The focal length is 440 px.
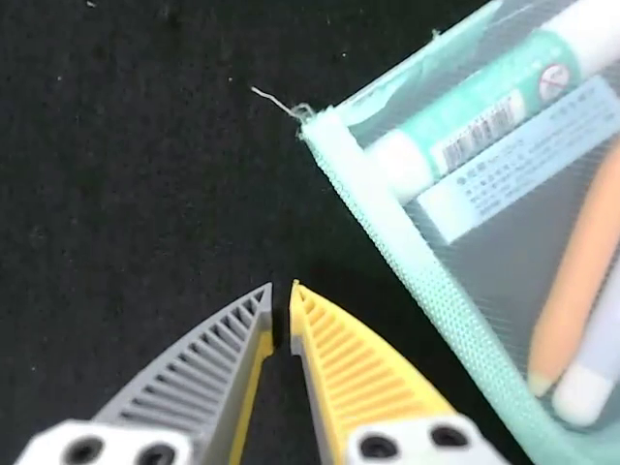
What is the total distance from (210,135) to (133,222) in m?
0.04

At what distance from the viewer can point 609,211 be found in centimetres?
13.4

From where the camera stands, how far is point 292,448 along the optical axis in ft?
0.51

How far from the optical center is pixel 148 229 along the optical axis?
0.16 metres

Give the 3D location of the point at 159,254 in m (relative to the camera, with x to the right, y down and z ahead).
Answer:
(-0.050, 0.010, 0.158)

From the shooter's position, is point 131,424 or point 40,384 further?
point 40,384

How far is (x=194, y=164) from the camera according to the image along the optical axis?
6.24 inches

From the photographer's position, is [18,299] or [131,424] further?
[18,299]

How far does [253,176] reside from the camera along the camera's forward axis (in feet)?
0.51

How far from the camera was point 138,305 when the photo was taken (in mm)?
158

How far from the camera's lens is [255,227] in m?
0.16

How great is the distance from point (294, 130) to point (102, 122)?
0.07 metres

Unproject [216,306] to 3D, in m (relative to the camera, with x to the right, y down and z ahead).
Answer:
(-0.030, 0.028, 0.156)

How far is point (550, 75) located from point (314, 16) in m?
0.08

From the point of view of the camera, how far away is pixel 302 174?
15.5 cm

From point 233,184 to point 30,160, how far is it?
0.08 meters

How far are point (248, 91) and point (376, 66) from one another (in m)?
0.05

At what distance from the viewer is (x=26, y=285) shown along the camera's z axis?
162mm

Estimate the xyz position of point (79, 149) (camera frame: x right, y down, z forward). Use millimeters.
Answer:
(-81, -28, 162)

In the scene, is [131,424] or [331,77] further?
[331,77]

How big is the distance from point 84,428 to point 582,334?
0.445ft
